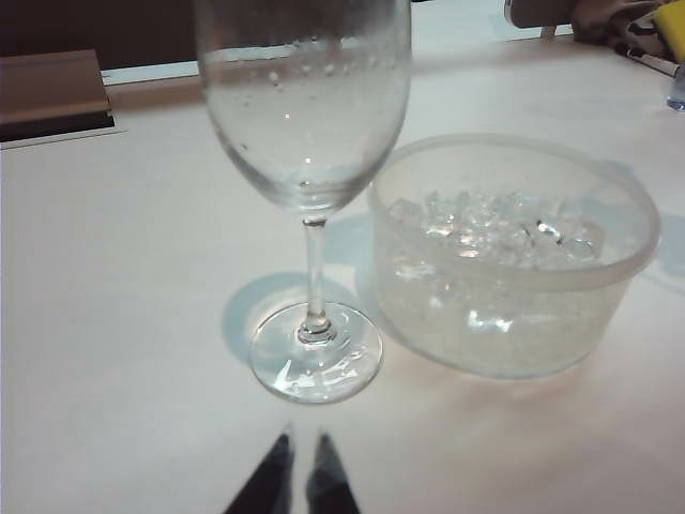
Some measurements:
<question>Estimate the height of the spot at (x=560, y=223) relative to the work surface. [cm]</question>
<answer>Around 4.4cm.</answer>
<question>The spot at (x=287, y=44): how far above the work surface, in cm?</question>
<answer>Around 16.7cm.</answer>
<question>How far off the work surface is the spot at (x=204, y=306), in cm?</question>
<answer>Around 0.0cm.</answer>
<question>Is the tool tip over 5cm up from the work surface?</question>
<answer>Yes.</answer>
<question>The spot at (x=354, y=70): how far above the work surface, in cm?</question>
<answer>Around 15.8cm.</answer>
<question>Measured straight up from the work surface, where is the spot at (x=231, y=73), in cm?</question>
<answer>Around 15.6cm.</answer>
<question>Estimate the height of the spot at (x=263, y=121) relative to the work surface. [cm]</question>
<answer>Around 14.1cm.</answer>
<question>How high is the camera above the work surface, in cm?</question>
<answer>Around 20.9cm.</answer>
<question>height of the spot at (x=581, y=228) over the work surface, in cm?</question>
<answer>Around 4.9cm.</answer>
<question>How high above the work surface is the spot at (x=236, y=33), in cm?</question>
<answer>Around 16.9cm.</answer>
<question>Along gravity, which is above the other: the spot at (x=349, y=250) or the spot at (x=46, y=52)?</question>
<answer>The spot at (x=46, y=52).</answer>
